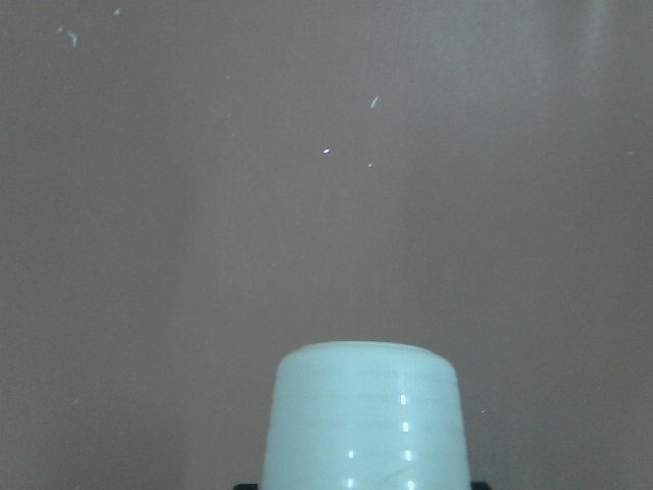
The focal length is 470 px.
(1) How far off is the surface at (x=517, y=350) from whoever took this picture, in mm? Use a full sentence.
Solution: The surface at (x=517, y=350) sits 312 mm from the camera.
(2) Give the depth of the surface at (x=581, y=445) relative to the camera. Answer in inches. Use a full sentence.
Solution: The surface at (x=581, y=445) lies at roughly 13.0 in from the camera.
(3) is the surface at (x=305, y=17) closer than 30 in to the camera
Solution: yes
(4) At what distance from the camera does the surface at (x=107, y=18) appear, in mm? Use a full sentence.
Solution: The depth of the surface at (x=107, y=18) is 243 mm.
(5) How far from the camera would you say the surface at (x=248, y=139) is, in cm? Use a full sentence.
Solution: Along the camera's viewing axis, the surface at (x=248, y=139) is 26.3 cm out.
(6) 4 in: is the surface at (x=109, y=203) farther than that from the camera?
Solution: yes
